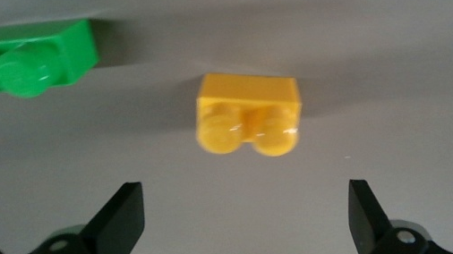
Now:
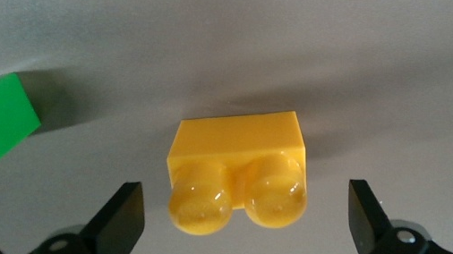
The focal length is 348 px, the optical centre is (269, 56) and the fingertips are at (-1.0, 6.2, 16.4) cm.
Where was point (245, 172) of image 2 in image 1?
[253, 115]
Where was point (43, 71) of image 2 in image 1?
[108, 21]
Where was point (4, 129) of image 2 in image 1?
[80, 60]
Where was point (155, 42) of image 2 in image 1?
[196, 11]
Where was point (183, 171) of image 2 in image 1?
[207, 108]
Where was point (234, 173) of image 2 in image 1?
[245, 113]
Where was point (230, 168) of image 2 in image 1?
[242, 110]
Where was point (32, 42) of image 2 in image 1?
out of view
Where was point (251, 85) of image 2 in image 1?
[263, 53]
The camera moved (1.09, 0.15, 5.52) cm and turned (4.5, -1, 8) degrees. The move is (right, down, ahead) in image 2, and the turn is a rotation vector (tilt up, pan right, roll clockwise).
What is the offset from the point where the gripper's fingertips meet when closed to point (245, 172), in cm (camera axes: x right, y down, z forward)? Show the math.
Match in image 1: (253, 115)
Lens distortion: small
Without the rotation = (253, 115) rotated by (-4.5, 1, -8) degrees = (269, 145)
Shift in y = 145 − 172 = -27 px
Pixels from centre = 145 − 56 = 89 px
Depth = (focal length × move down − pixels from centre × move ahead) / shift = (348 × 0.15 − 89 × 5.52) / (-27) = (52.2 − 491.28) / (-27) = -439.08 / (-27) = 16.3 cm
Right of the camera = (x − centre x) × depth / focal length = (245 − 269) × 16.3 / 348 = -1.1 cm
Down from the camera = (y − centre y) × depth / focal length = (172 − 56) × 16.3 / 348 = 5.4 cm
From the fingertips = (right, down, depth) − fingertips = (-1.1, 5.4, 16.3) − (-1.0, 6.2, 16.4) = (-0.1, -0.8, -0.1) cm
If I closed now, would that point be between the fingertips? yes
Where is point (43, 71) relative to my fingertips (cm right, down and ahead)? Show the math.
Match in image 1: (108, 21)
Lens distortion: small
Without the rotation = (108, 21) rotated by (-4.5, 1, -8) degrees = (114, 71)
Shift in x = 114 − 43 = 71 px
Pixels from centre = 114 − 269 = -155 px
Depth = (focal length × move right − pixels from centre × move ahead) / shift = (348 × 1.09 − (-155) × 5.52) / 71 = (379.32 − (-855.6)) / 71 = 1234.92 / 71 = 17.4 cm
Right of the camera = (x − centre x) × depth / focal length = (43 − 269) × 17.4 / 348 = -11.3 cm
Down from the camera = (y − centre y) × depth / focal length = (71 − 56) × 17.4 / 348 = 0.8 cm
From the fingertips = (right, down, depth) − fingertips = (-11.3, 0.8, 17.4) − (-1.0, 6.2, 16.4) = (-10.3, -5.4, 1.0) cm
If I closed now, would that point be between the fingertips? no
